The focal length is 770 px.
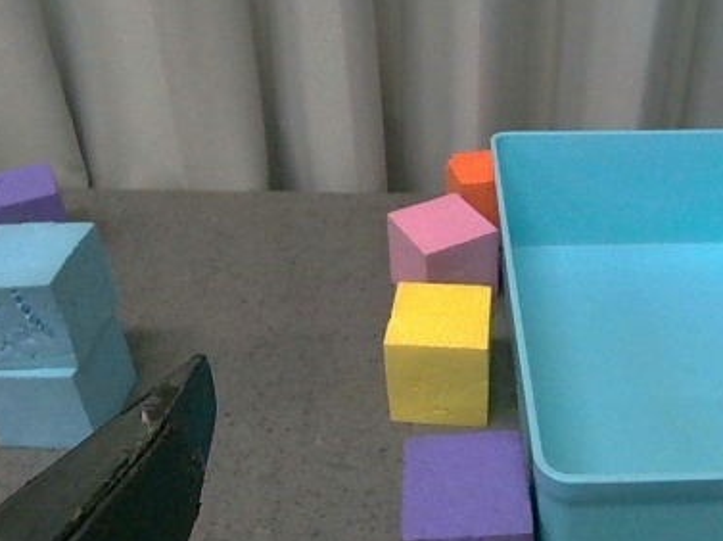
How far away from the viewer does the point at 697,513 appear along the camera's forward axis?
12.38 inches

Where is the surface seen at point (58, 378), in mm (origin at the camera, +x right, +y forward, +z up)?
(-164, 444, -58)

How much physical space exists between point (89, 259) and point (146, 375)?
10.7 centimetres

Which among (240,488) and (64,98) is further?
(64,98)

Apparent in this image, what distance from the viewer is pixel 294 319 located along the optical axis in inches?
22.22

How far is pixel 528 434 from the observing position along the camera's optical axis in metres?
0.340

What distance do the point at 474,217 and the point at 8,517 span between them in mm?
484

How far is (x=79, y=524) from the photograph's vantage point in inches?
2.96

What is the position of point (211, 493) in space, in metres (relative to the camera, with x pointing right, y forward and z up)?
(-0.081, 0.443, -0.122)

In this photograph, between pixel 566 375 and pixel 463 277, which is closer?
pixel 566 375

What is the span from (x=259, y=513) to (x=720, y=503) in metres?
0.237

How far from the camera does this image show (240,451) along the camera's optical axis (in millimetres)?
467

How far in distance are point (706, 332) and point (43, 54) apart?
0.592m

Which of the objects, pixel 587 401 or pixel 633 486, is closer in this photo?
pixel 633 486

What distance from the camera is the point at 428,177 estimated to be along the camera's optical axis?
0.742 m

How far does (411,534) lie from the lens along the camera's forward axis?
34.5 centimetres

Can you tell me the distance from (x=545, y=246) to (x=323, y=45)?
0.251m

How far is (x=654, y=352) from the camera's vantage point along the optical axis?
0.500 metres

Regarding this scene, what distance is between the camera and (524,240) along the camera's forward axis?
614mm

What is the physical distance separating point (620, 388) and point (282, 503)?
0.706ft

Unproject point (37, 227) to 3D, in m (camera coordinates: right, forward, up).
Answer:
(-0.183, 0.457, 0.026)

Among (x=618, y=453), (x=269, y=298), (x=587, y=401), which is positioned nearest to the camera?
(x=618, y=453)

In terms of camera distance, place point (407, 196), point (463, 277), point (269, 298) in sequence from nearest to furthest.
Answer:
1. point (463, 277)
2. point (269, 298)
3. point (407, 196)
